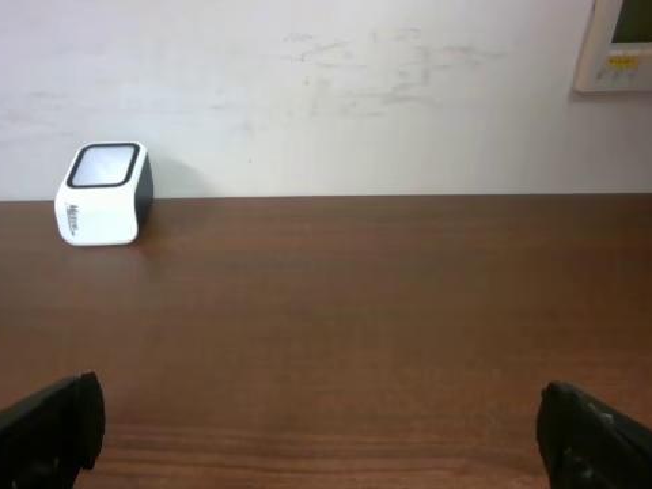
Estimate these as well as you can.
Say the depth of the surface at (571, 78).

559 millimeters

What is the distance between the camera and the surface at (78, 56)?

533 millimeters

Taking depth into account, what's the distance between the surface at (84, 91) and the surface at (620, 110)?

694 millimeters

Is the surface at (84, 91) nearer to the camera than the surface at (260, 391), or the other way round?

the surface at (260, 391)

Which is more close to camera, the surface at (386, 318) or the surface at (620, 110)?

the surface at (386, 318)

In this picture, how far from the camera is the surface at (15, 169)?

601 millimeters

